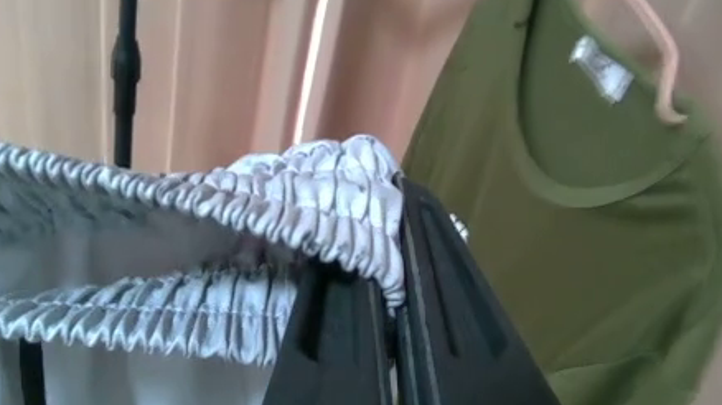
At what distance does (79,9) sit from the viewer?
0.729 meters

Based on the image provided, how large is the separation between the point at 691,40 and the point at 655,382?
357 millimetres

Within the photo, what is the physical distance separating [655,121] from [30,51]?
867 mm

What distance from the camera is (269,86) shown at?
70.4cm

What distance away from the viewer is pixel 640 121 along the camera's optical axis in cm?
29.1

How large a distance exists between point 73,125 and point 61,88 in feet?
0.207

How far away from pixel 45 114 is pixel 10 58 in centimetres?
9.8

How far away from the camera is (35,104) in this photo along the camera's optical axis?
86.0 centimetres

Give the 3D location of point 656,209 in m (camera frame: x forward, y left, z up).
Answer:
(0.265, -0.144, -0.004)

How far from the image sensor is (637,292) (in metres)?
0.270

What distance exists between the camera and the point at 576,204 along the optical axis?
32.7 cm

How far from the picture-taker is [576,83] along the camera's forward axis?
0.359 meters

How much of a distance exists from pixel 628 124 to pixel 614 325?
110 millimetres

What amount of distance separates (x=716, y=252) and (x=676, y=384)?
65mm

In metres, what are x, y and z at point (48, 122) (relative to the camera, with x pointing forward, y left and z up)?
(0.874, 0.521, 0.133)

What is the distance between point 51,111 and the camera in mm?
858

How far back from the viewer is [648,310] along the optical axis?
260 millimetres

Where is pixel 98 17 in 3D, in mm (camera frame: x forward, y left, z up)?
(733, 365, 257)
